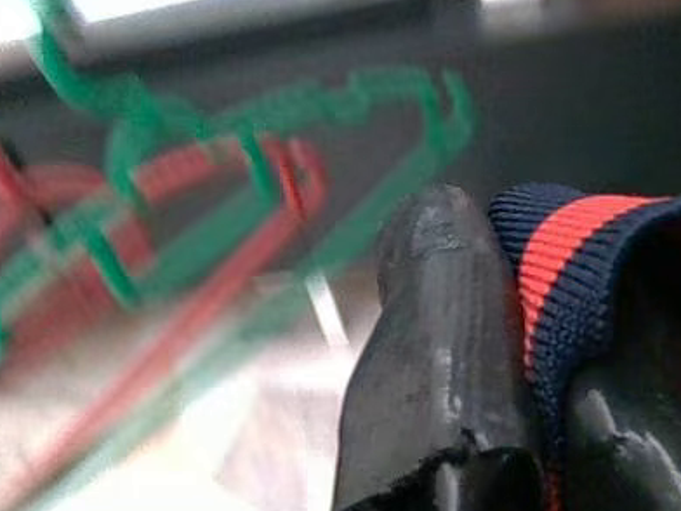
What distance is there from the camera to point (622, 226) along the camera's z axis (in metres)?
0.061

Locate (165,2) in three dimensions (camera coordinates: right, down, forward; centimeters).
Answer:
(-6.0, -8.7, 24.3)

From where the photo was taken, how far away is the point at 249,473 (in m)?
1.103

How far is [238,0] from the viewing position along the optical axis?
247 mm

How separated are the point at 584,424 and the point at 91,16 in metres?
0.235

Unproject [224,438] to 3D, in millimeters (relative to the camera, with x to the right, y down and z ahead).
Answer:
(-187, 297, 1173)

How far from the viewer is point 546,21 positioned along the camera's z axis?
34.41 inches

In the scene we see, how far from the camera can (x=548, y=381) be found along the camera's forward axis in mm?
60

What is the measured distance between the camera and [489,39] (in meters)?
0.866

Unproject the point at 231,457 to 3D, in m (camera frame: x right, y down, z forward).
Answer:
(-0.170, 0.318, 1.137)

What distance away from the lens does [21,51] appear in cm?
25.1

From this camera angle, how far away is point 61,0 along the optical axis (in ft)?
0.790

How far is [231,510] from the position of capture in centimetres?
106.1
